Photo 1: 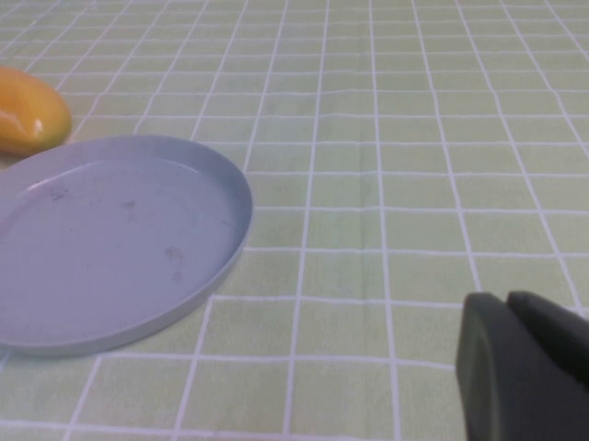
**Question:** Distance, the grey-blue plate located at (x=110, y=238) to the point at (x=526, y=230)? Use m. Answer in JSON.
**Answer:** {"estimate_m": 0.258}

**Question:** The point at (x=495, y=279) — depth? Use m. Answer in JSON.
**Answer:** {"estimate_m": 0.315}

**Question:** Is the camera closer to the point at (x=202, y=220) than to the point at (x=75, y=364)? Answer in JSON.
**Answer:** {"estimate": false}

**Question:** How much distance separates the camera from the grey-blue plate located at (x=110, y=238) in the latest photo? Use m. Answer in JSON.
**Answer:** {"estimate_m": 0.351}

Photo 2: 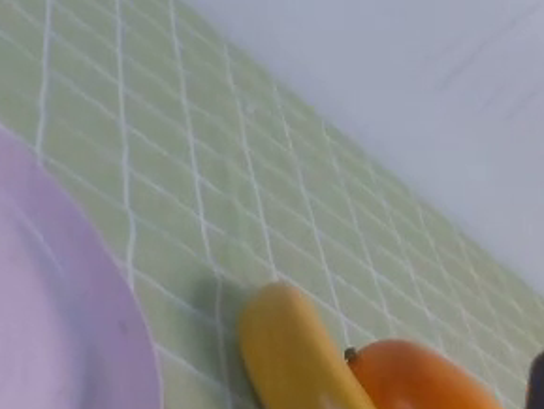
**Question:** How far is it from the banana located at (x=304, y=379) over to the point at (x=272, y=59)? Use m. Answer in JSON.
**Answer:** {"estimate_m": 0.397}

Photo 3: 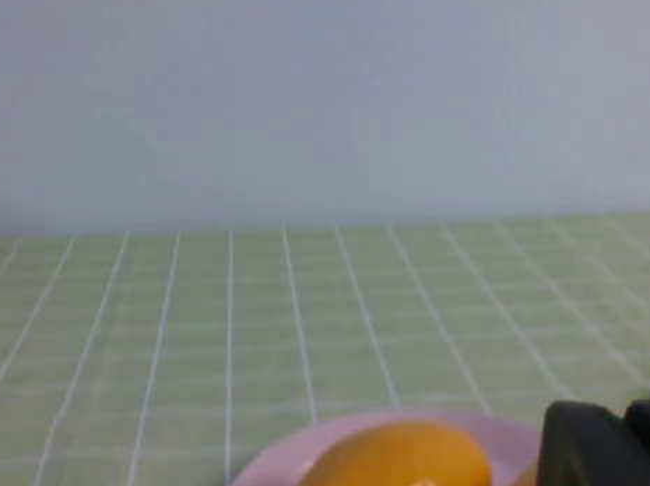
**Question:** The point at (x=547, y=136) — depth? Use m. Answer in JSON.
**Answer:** {"estimate_m": 0.736}

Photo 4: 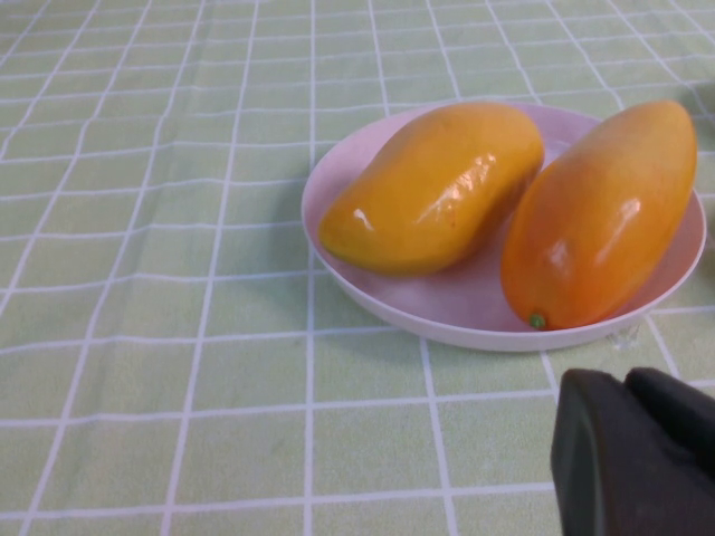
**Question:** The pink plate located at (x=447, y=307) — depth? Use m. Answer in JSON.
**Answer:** {"estimate_m": 0.290}

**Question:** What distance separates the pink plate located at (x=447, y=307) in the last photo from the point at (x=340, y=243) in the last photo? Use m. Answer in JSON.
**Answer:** {"estimate_m": 0.054}

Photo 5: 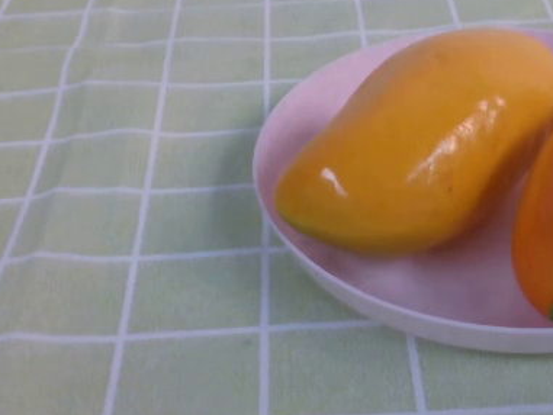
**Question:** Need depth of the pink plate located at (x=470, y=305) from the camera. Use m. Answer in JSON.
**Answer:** {"estimate_m": 0.281}

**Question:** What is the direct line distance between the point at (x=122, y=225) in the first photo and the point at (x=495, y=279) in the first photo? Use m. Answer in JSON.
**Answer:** {"estimate_m": 0.229}

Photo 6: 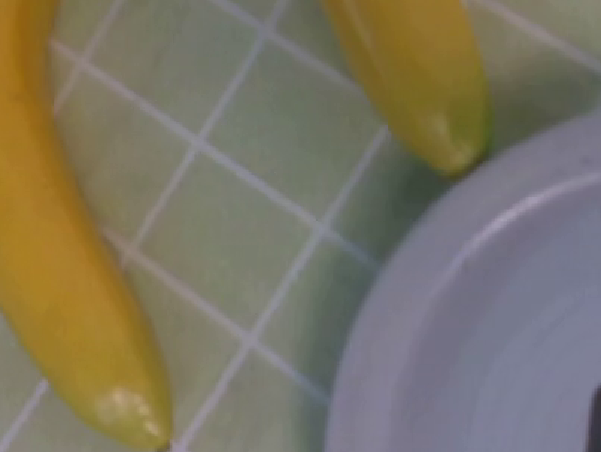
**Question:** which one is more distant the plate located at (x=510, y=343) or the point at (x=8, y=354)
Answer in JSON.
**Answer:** {"estimate": "point at (x=8, y=354)"}

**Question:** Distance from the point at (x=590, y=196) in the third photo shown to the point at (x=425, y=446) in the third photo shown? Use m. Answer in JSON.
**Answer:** {"estimate_m": 0.488}

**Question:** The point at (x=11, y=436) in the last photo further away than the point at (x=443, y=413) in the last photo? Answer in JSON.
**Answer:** {"estimate": true}

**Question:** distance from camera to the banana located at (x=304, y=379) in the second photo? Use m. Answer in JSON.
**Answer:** {"estimate_m": 0.411}

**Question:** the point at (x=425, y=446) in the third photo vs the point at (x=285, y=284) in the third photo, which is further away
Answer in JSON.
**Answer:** {"estimate": "point at (x=285, y=284) in the third photo"}

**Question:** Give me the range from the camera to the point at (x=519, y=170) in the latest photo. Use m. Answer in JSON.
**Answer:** {"estimate_m": 0.249}

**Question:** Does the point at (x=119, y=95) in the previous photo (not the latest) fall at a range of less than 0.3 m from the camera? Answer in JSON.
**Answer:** {"estimate": false}

